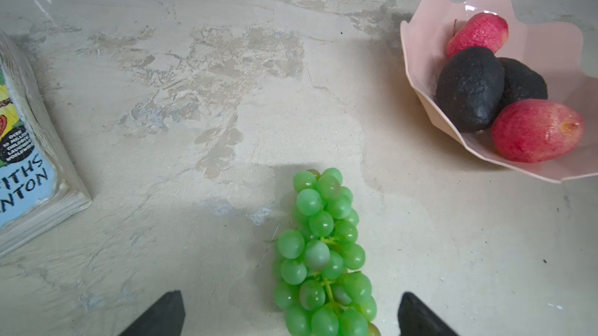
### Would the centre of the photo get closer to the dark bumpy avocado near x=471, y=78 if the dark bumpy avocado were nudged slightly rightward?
no

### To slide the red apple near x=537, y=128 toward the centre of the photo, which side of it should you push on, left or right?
right

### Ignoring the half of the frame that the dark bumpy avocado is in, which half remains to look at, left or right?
left

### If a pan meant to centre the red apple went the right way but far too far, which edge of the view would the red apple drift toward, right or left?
left

